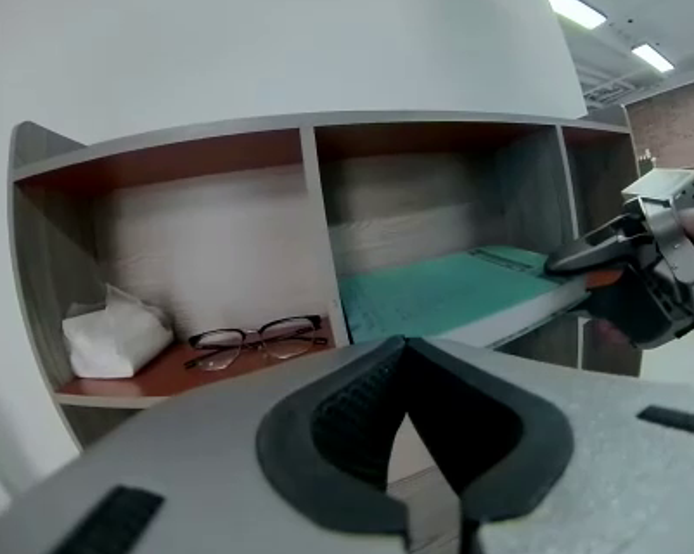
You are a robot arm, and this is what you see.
Query: i need the depth for point 350,205
[A] 9 in
[B] 13 in
Result: B
Query: what depth is point 542,33 at
[A] 12 in
[B] 7 in
Result: A
Query: camera to point 530,312 distance pls
[A] 3 in
[B] 11 in
[C] 7 in
[D] 5 in
Result: C
